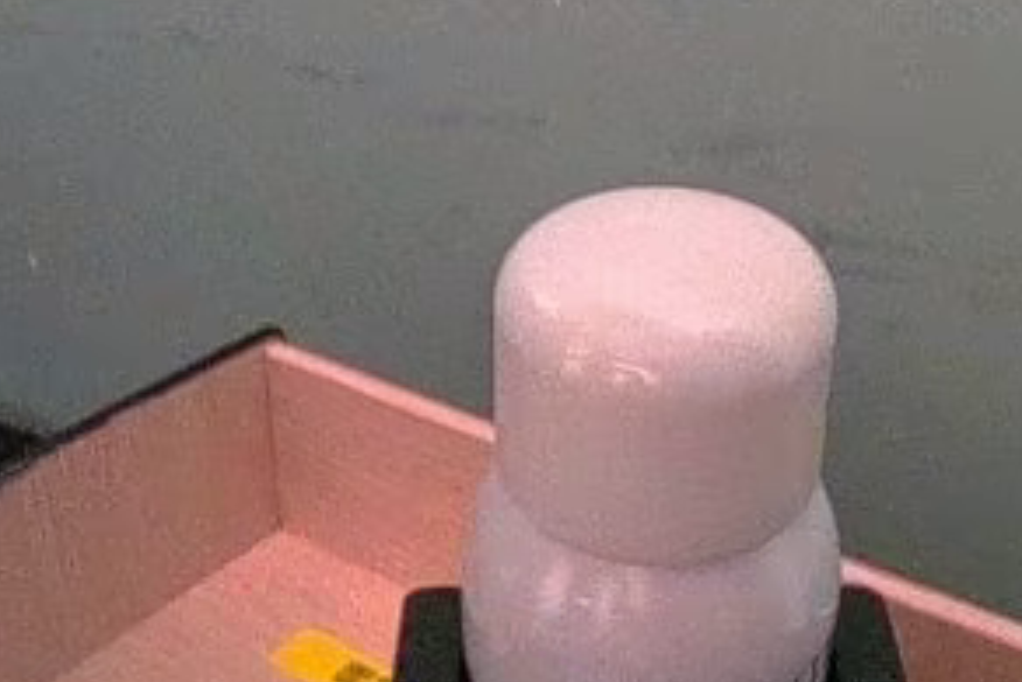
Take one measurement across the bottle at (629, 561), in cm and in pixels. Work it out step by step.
Real size ≈ 3.8 cm
Edge pixels: (463, 564), (837, 559)
Size in the image = √((837 - 463)² + (564 - 559)²) = 374 px
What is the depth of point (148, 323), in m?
0.50
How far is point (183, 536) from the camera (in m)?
0.33
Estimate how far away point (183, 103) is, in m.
0.45
